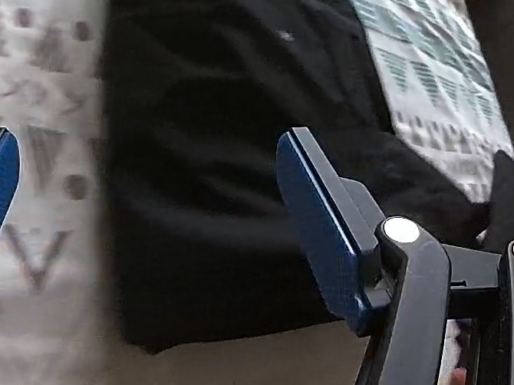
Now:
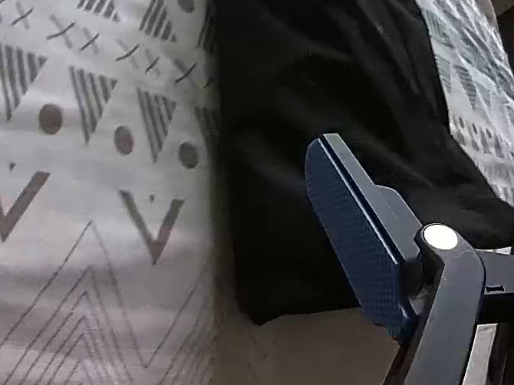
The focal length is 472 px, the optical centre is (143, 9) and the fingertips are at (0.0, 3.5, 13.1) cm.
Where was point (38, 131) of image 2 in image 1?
out of view
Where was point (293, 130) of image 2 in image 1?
[170, 159]
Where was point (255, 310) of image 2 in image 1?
[148, 340]
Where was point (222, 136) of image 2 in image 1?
[108, 167]
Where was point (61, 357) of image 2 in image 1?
out of view
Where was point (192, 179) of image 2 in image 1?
[80, 211]
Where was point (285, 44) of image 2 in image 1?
[164, 70]
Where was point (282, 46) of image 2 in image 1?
[161, 72]
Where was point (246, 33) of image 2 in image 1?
[126, 60]
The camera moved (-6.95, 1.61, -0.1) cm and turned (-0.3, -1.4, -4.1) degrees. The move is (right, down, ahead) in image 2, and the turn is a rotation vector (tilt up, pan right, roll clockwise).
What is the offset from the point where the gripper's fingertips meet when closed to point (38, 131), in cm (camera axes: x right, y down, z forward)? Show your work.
Match in image 1: out of view, so can't triangulate
Estimated depth ≈ 23.5 cm
Right of the camera ≈ -5.5 cm
Down from the camera ≈ 6.3 cm
Offset = (right, down, depth) - fingertips = (-5.5, 6.3, 23.5) - (0.0, 3.5, 13.1) = (-5.5, 2.8, 10.4) cm
Between the fingers? no
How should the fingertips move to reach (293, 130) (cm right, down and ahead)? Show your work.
Match in image 1: (170, 159)
Lens distortion: noticeable, but triangulation still works here
Corrected for the turn = (170, 159) rotated by (0.3, 1.4, 4.1) degrees = (171, 158)
Shift in x = 171 - 293 = -122 px
Pixels from centre = 171 - 143 = 28 px
Depth = (focal length * move right - pixels from centre * move ahead) / shift = (472 * (-6.95) - 28 * (-0.1)) / (-122) = (-3280.4 - (-2.8)) / (-122) = -3277.6 / (-122) = 26.9 cm
Right of the camera ≈ 9.1 cm
Down from the camera ≈ 7.3 cm
Offset = (right, down, depth) - fingertips = (9.1, 7.3, 26.9) - (0.0, 3.5, 13.1) = (9.1, 3.8, 13.8) cm
Between the fingers? no
